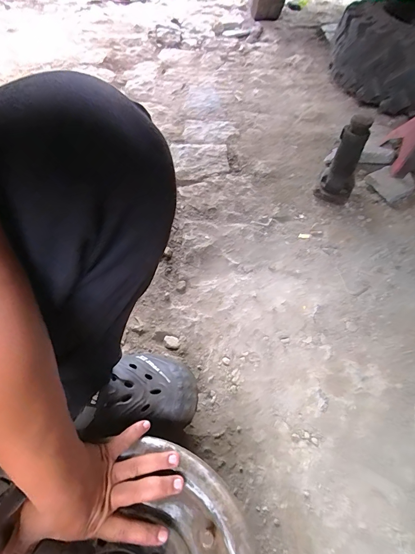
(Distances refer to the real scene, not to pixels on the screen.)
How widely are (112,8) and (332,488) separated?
223.0cm

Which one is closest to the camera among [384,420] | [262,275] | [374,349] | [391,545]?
[391,545]

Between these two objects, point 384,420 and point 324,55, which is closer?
point 384,420

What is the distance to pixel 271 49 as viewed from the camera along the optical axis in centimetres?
138.8

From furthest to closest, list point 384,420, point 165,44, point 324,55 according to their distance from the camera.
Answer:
point 165,44 → point 324,55 → point 384,420

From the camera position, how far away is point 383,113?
1043 mm

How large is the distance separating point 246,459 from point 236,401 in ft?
0.268

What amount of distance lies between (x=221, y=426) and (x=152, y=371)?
0.139 metres

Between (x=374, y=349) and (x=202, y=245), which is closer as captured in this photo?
(x=374, y=349)

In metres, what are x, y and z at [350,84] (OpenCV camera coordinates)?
(0.498, -0.666, 1.096)

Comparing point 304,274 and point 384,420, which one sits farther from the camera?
point 304,274

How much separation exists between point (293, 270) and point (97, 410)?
1.513 feet

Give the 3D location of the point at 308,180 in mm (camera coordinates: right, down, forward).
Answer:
(273, -260, 855)

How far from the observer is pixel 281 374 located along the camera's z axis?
21.38 inches

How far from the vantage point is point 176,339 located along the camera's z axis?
57.2cm

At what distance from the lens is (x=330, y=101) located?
1.241m

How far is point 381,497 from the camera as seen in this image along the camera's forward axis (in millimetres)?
441

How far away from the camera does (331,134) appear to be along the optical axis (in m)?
0.992

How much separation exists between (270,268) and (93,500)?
0.509m

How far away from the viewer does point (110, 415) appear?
0.421 meters

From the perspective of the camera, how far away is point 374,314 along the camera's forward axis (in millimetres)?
604

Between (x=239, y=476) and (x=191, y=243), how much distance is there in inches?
17.31

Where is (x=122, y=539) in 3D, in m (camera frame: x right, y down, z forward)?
(-0.086, 0.265, 0.319)
